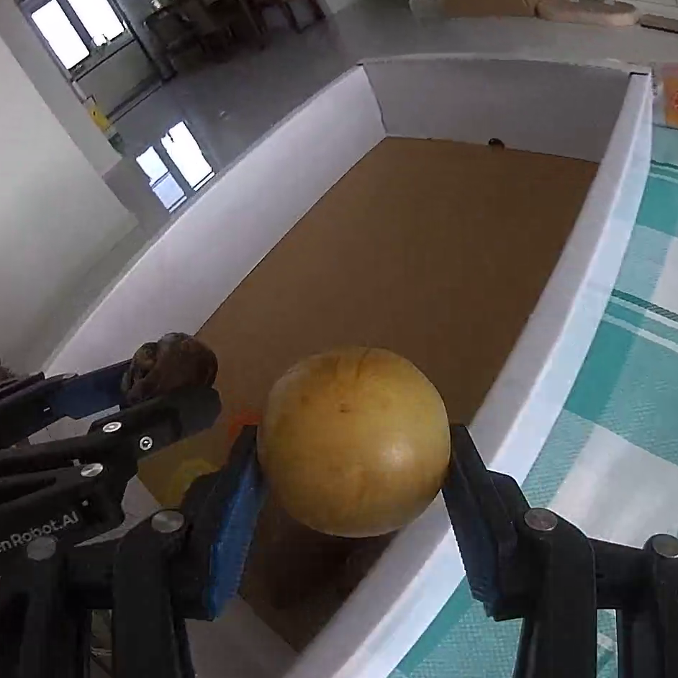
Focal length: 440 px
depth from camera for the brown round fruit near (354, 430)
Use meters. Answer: Somewhere near 0.097 meters.
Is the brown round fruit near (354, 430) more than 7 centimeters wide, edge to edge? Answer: no
